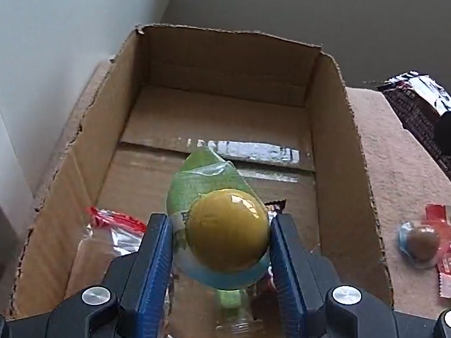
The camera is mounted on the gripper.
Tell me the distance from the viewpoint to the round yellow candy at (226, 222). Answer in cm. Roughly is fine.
11
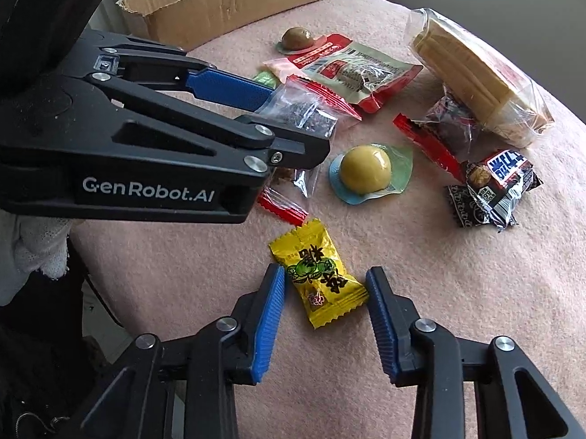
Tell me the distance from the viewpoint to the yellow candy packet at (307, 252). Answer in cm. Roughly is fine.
12
